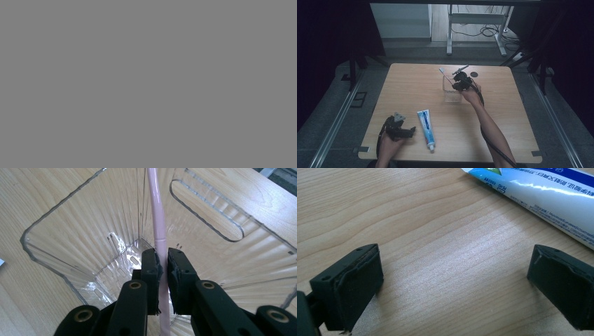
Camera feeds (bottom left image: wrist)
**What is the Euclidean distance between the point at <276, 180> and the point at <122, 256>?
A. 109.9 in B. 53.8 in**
B

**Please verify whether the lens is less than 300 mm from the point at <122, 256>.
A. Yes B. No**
A

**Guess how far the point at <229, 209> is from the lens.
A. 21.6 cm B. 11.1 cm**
A

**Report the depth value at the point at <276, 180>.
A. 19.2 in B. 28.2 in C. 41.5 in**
C

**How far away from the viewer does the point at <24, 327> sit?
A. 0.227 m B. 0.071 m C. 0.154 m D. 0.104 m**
C

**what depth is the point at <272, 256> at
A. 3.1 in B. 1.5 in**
A

